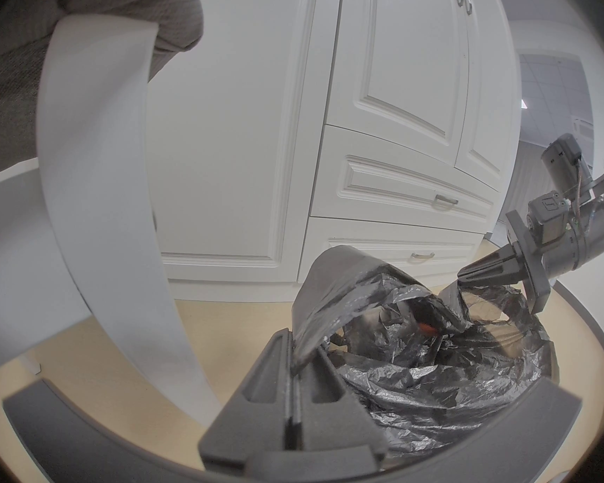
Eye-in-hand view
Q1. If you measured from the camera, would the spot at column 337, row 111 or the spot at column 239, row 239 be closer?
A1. The spot at column 337, row 111

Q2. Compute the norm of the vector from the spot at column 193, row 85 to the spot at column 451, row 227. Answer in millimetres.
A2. 754 millimeters

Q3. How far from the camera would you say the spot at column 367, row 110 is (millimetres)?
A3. 294 millimeters

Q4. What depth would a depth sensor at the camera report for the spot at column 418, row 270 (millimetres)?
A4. 559 millimeters

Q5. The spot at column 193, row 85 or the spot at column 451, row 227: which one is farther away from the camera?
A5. The spot at column 451, row 227

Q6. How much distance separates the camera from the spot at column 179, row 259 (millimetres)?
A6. 357 millimeters

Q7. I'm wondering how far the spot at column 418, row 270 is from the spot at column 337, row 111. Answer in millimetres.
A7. 545 millimeters

